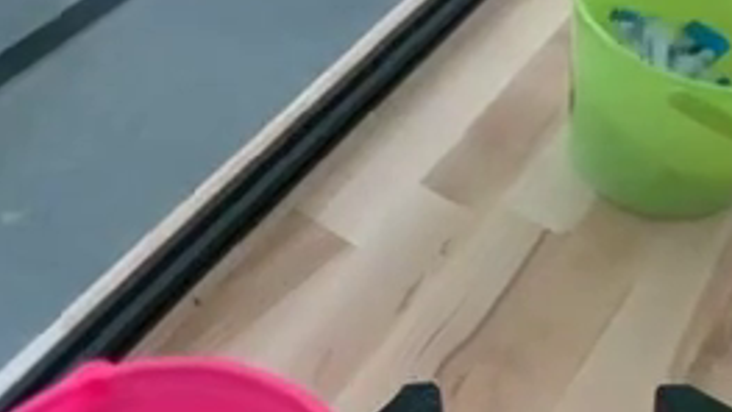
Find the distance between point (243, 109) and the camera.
170.5 cm
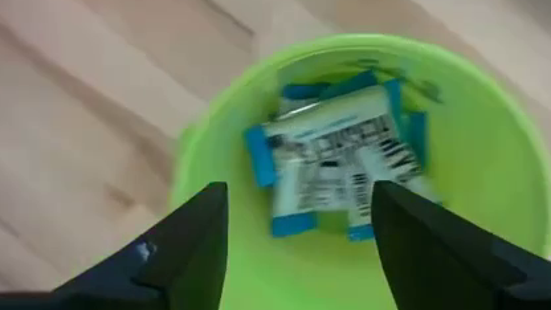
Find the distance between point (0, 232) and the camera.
32.7 cm
